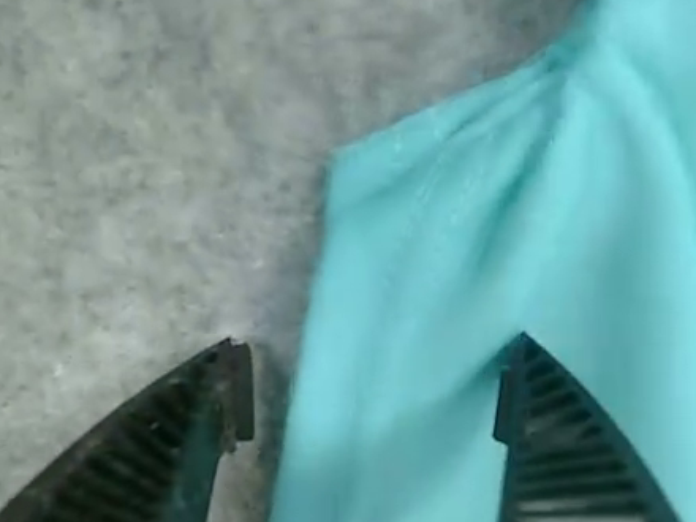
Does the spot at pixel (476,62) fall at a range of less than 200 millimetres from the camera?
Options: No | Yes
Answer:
Yes
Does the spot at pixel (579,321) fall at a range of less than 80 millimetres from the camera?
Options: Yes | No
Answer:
No
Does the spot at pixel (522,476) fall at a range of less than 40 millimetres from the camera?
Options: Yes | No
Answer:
No
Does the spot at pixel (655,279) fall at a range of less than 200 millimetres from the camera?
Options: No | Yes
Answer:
Yes
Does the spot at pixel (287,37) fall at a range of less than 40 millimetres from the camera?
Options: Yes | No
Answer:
No
